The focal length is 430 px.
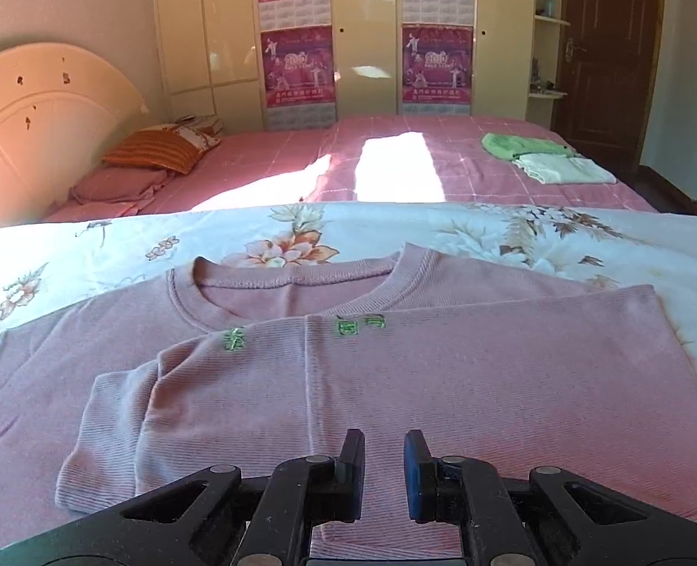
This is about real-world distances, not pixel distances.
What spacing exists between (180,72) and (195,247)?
2252 millimetres

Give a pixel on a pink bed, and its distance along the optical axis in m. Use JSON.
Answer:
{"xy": [398, 163], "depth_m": 1.216}

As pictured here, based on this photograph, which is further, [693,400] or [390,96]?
[390,96]

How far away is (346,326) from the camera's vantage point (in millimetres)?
262

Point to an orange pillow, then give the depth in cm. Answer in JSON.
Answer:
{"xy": [162, 149], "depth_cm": 152.2}

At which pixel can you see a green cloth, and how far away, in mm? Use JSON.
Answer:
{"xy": [525, 146], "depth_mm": 1324}

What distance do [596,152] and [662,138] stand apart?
1.917 feet

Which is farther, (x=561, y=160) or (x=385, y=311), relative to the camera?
(x=561, y=160)

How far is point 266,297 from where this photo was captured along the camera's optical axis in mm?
302

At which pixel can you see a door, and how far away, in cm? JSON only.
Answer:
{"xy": [612, 42], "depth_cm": 223.4}

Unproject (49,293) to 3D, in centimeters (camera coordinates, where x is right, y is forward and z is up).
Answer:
(-28.8, 34.0, 0.0)

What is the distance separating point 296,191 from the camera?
3.882ft

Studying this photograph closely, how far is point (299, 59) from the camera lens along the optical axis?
6.913 ft

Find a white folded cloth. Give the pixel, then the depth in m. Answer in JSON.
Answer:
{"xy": [566, 169], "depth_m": 1.158}

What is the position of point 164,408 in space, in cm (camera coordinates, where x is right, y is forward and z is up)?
(-10.3, 21.4, -6.6)

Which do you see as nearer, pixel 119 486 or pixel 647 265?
pixel 119 486

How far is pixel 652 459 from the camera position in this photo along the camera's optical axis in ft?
0.533

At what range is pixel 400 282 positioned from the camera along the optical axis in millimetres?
298

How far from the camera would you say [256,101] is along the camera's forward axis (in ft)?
7.346

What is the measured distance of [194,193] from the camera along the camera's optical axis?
132.9 cm

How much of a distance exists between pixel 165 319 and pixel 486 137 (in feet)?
4.507

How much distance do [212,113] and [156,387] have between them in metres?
2.387
